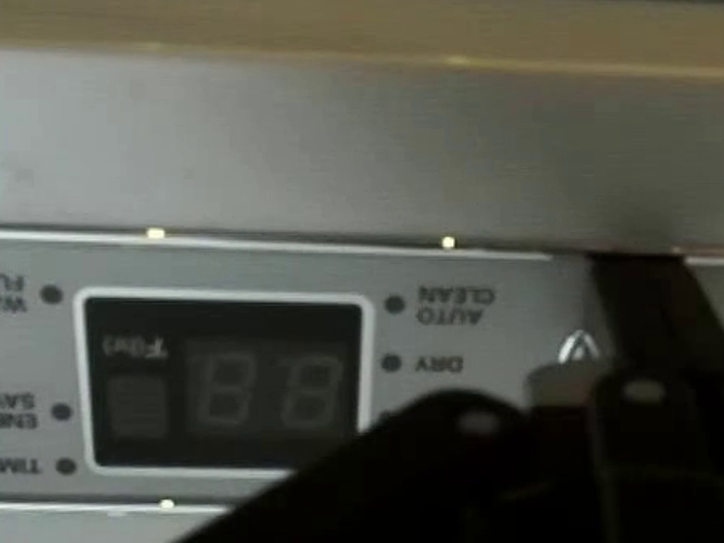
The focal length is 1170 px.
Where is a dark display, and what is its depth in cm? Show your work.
Location: (218, 377)
Edge pixels: (90, 383), (357, 383)
Apparent span = 357 - 90 = 267 px
True span ≈ 3.9 cm
Distance from the camera = focal length × true span / apparent span = 1170 × 3.9 / 267 = 17.1 cm
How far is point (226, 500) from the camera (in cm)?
18.4
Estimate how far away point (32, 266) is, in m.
0.165
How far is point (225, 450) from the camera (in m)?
0.180
